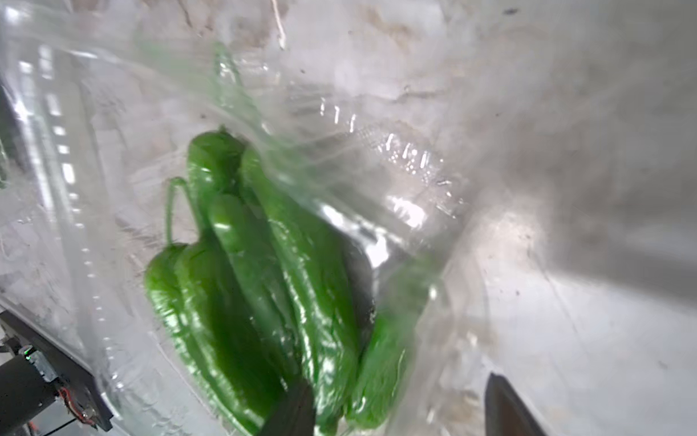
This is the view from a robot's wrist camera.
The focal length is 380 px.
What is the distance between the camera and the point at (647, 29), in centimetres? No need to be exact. Roughly 7 centimetres.
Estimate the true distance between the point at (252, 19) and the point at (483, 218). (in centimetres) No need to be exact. Roughly 10 centimetres.
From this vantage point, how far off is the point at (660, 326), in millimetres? Roughly 94 millimetres.
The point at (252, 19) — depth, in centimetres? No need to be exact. Roughly 13 centimetres.
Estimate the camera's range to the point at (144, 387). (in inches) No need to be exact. Roughly 14 inches.
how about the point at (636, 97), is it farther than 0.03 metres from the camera Yes.
